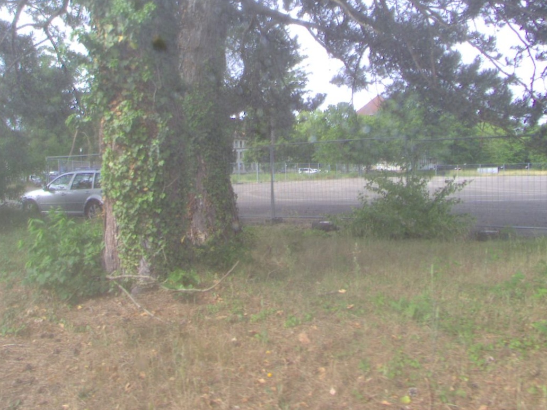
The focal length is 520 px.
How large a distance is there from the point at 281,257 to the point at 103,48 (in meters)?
3.53

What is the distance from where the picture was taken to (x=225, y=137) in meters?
7.21

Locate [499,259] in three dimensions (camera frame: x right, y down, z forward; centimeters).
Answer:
(261, 61, 644)

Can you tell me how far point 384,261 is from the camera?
683 centimetres

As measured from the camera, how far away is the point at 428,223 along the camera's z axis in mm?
9496

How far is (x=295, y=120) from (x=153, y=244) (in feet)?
34.1

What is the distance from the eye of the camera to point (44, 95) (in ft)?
36.2

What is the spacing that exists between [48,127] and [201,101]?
267 inches

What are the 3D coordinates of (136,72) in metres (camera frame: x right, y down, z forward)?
(-1.21, -1.12, 4.44)

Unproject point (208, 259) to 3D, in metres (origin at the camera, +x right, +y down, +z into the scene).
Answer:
(-0.71, 0.56, 5.56)

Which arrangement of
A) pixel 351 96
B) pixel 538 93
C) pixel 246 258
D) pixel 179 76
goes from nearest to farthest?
1. pixel 179 76
2. pixel 246 258
3. pixel 538 93
4. pixel 351 96

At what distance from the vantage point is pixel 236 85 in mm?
13788

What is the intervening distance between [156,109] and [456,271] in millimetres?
3715

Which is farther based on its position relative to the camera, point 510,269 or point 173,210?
point 510,269

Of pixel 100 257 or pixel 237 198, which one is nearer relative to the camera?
pixel 100 257

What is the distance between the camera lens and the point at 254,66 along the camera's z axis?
12.5m

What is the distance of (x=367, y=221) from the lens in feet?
33.5

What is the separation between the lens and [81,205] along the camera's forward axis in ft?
45.1

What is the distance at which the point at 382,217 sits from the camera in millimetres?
10271

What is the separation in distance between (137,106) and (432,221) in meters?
6.43

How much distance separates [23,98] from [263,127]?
6.43 metres

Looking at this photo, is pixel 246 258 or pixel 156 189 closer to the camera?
pixel 156 189

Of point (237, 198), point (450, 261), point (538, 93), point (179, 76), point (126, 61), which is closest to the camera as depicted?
point (126, 61)
